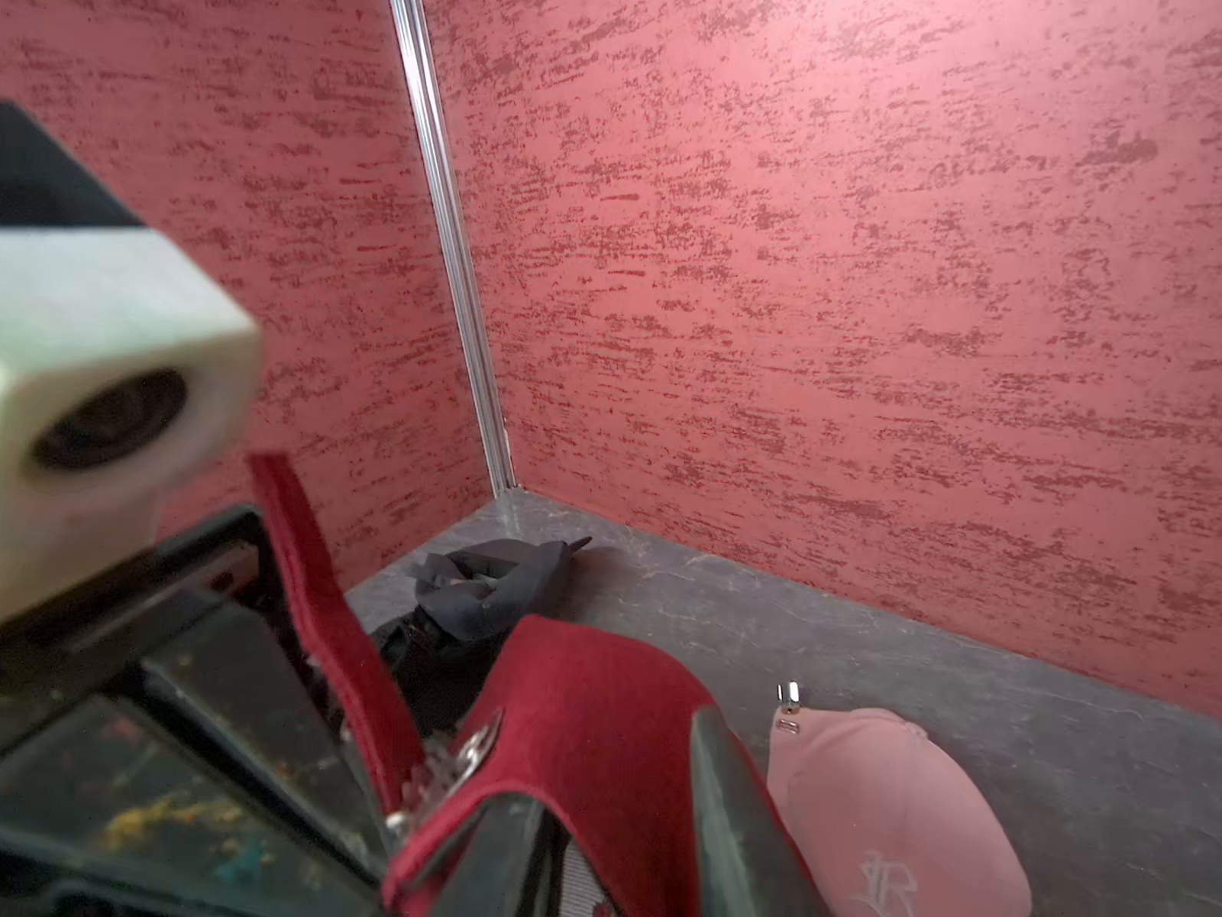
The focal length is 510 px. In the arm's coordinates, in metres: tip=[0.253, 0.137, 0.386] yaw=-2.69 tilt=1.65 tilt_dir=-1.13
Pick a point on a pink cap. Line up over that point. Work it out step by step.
Pink cap: pixel (893, 810)
Going straight down, the gripper lands: below the picture
Gap right in the picture ≈ 0.171 m
Gap up in the picture ≈ 0.196 m
Picture right, in the arm's axes = (cos(yaw), sin(yaw)) = (cos(-2.69), sin(-2.69)) = (-0.900, -0.436)
Picture up, in the arm's axes = (-sin(yaw), cos(yaw)) = (0.436, -0.900)
Move = gap right × picture right + gap up × picture up = 0.171 × (-0.900, -0.436) + 0.196 × (0.436, -0.900) = (-0.068, -0.251) m
Goal = tip + move = (0.253, 0.137) + (-0.068, -0.251) = (0.185, -0.114) m
Distance to move = √((-0.068)² + (-0.251)²) = 0.260 m
Lined up already (within 0.02 m)? 0.260 ≥ 0.02, so no
